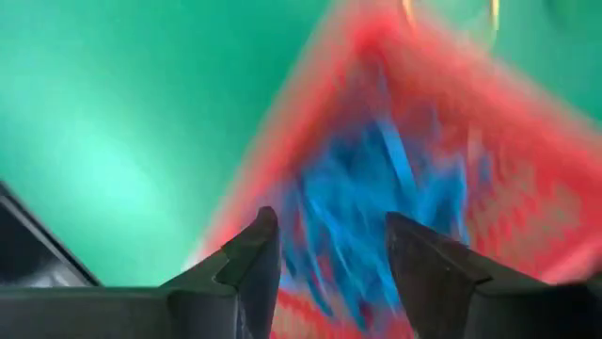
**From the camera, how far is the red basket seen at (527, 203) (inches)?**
5.9 inches

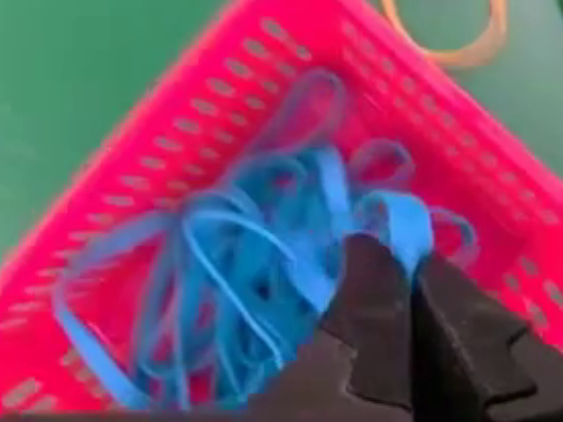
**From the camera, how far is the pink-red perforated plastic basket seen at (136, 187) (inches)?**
7.2 inches

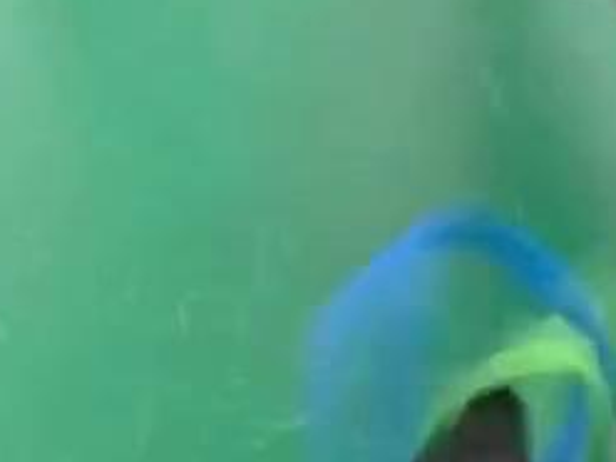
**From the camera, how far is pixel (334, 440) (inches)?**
8.5 inches

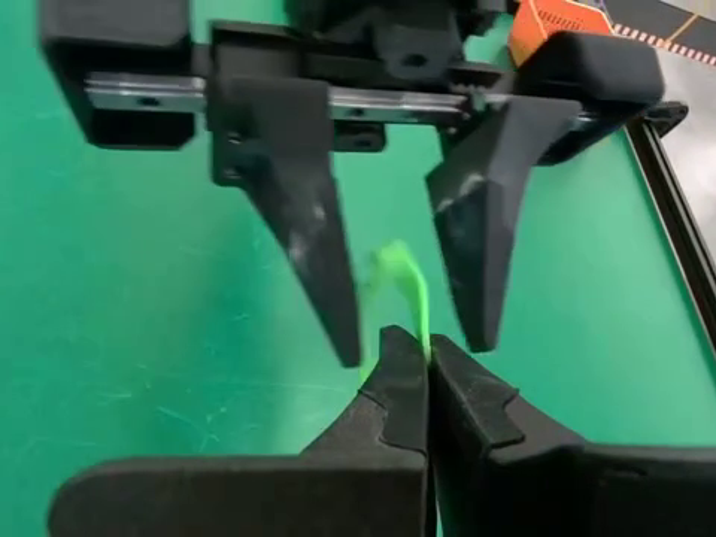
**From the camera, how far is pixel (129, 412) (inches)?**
10.0 inches

